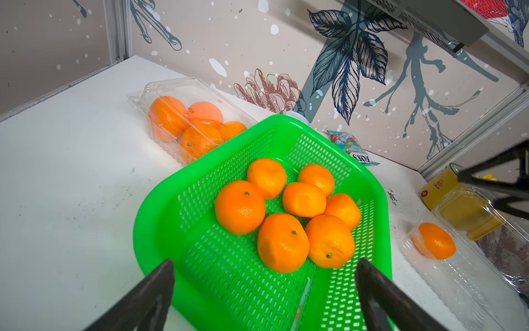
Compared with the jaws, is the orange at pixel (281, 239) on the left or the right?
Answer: Should be right.
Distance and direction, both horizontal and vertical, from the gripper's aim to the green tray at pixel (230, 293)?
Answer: Move 0.041 m left and 0.156 m down to align with the green tray at pixel (230, 293).
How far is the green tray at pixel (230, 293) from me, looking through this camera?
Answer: Its depth is about 0.234 m.
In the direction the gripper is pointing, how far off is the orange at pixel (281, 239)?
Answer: It's 0.114 m.
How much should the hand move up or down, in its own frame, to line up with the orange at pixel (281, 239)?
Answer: In the gripper's own frame, the vertical correction needed to align with the orange at pixel (281, 239) is 0.109 m down.
